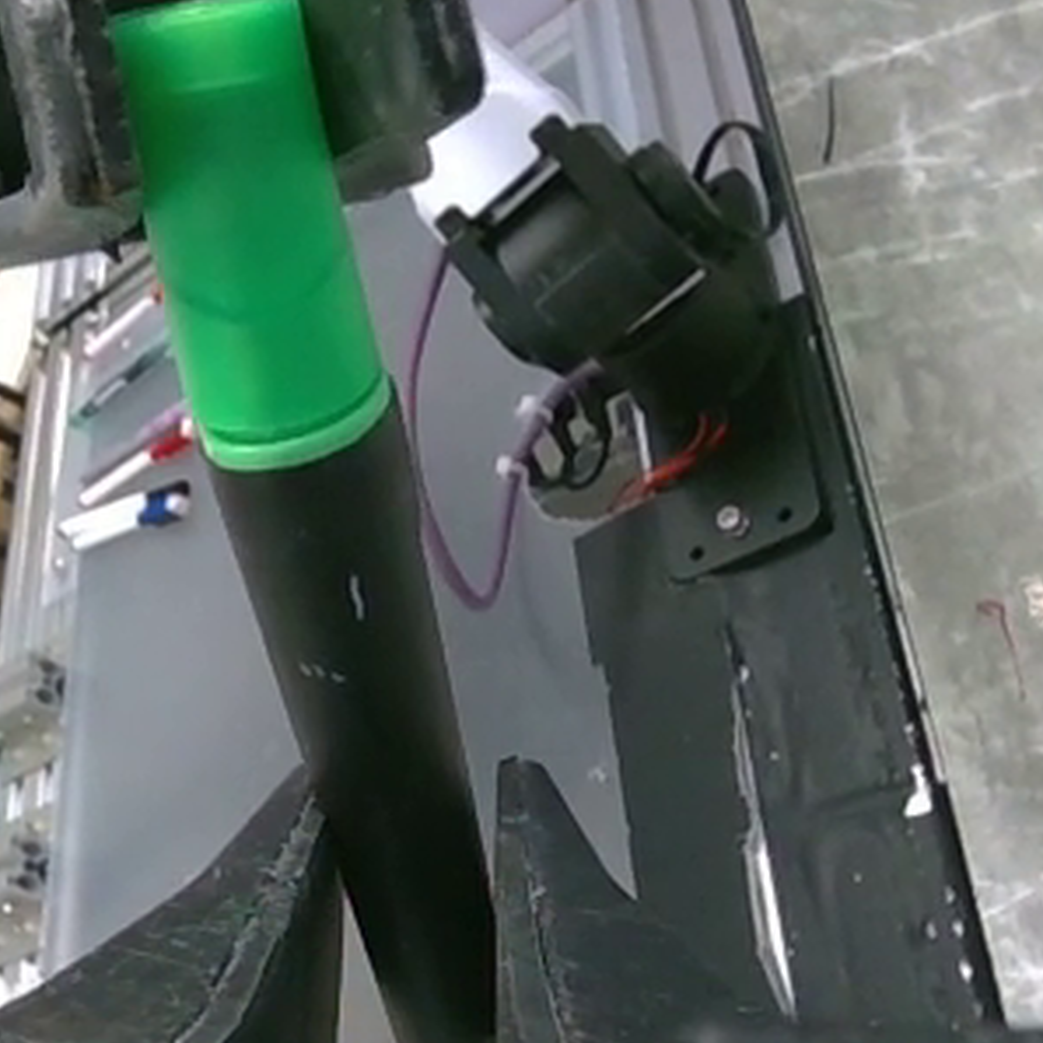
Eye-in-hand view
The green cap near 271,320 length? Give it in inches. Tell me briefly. Physically, the green cap near 271,320 is about 1.2 inches in length.
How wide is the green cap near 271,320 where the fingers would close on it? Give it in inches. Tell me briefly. The green cap near 271,320 measures 0.5 inches across.
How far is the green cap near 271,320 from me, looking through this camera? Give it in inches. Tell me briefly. In camera coordinates, the green cap near 271,320 has a depth of 3.8 inches.
